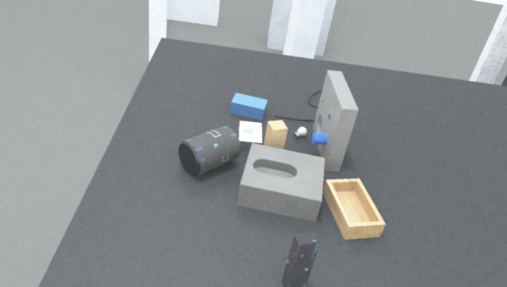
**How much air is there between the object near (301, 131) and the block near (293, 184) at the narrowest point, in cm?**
12.0 cm.

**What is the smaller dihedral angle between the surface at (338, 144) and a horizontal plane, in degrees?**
90°.

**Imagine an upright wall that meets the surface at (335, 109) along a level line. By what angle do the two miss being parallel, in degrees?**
0°.

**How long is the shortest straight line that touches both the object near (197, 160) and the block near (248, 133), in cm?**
2.8 cm.

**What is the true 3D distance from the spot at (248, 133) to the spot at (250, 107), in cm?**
9.9 cm.

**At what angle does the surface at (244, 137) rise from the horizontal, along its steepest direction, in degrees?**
0°.

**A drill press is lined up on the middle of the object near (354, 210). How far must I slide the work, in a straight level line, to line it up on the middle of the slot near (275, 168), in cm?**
16.4 cm.

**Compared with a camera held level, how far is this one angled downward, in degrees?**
36°.

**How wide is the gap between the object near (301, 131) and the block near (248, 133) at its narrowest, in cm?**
7.8 cm.

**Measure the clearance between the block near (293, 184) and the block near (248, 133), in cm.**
3.9 cm.

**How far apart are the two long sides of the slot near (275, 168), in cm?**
4.5 cm.

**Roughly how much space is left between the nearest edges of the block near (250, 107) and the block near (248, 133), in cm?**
5.6 cm.

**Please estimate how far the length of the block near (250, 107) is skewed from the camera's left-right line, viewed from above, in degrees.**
12°.

